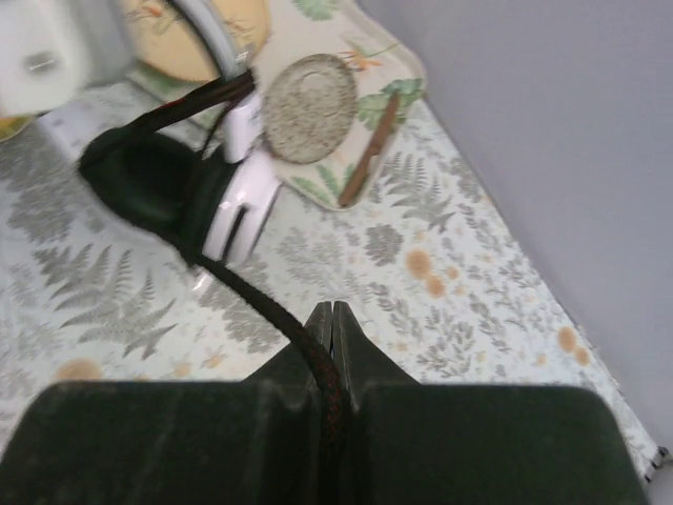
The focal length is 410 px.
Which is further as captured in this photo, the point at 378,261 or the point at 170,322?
the point at 378,261

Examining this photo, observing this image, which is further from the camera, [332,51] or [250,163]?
[332,51]

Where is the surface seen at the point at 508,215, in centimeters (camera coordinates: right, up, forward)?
(27.7, 6.8, 66.5)

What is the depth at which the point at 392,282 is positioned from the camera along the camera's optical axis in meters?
0.562

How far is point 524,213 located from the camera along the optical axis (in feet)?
2.135

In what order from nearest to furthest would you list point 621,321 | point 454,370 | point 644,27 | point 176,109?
point 176,109 → point 644,27 → point 454,370 → point 621,321

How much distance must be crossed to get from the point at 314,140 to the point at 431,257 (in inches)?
9.09

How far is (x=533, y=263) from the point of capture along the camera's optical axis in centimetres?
66.6

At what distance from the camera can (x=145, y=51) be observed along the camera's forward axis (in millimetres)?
480

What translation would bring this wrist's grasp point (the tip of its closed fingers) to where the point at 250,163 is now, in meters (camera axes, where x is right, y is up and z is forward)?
(-0.062, 0.087, 0.152)

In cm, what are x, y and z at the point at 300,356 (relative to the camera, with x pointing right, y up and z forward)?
(-0.8, -2.2, 9.3)

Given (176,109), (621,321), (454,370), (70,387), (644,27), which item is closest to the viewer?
(70,387)

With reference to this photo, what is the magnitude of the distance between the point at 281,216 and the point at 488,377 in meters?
0.369

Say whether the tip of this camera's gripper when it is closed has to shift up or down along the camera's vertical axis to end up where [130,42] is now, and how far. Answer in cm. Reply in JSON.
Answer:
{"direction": "up", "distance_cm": 9.5}

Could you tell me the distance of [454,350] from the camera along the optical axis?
57.6 cm

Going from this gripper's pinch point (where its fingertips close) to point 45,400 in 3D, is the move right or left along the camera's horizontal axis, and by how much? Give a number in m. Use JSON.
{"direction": "left", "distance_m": 0.022}

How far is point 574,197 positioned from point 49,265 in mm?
652

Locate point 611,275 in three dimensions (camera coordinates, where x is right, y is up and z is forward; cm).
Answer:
(39.9, -2.6, 59.4)

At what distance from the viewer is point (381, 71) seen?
624mm

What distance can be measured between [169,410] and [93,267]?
46.9 cm

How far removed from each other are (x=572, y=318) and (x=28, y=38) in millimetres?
750

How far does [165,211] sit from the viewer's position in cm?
29.8

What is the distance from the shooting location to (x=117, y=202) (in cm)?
28.7

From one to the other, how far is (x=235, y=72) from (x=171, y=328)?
0.971ft

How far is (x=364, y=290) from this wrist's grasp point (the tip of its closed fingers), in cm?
39.7

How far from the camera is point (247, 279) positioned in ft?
1.604

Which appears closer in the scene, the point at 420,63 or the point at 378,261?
the point at 378,261
